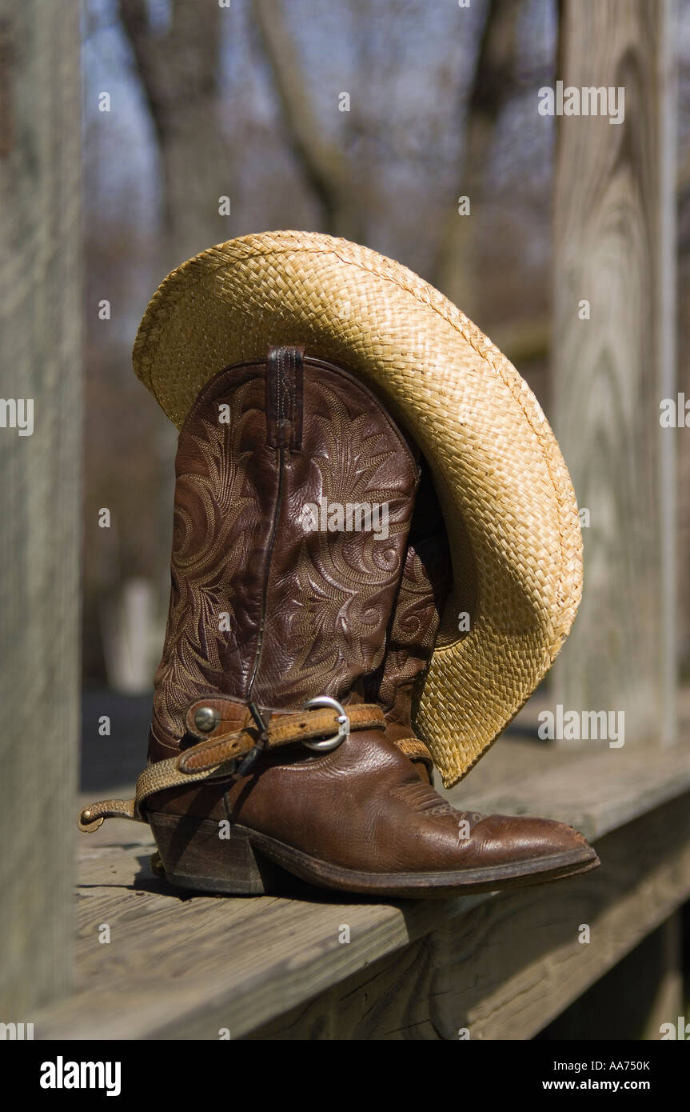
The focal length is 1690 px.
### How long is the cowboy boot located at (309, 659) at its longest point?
35 cm

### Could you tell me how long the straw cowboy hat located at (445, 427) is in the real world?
34 cm

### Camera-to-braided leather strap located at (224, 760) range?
106 cm

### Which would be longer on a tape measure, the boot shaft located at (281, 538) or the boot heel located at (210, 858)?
The boot shaft

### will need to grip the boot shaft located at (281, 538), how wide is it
15 cm

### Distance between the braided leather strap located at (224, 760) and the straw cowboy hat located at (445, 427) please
26 cm

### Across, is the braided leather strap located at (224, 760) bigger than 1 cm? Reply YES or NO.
YES

